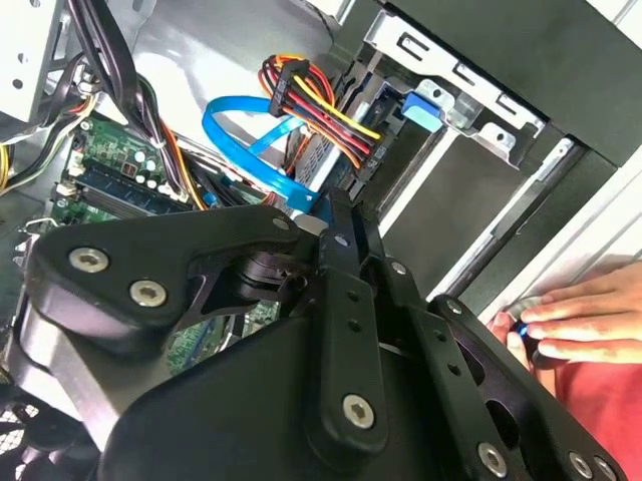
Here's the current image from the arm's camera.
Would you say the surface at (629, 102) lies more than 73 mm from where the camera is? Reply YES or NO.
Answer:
YES
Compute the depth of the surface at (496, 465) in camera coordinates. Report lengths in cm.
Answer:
6.4 cm
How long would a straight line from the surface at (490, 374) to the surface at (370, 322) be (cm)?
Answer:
4.1 cm
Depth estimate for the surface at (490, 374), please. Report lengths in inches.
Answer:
4.0 in
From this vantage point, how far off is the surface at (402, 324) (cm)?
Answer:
10.0 cm
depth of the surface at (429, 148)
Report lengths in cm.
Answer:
18.1 cm
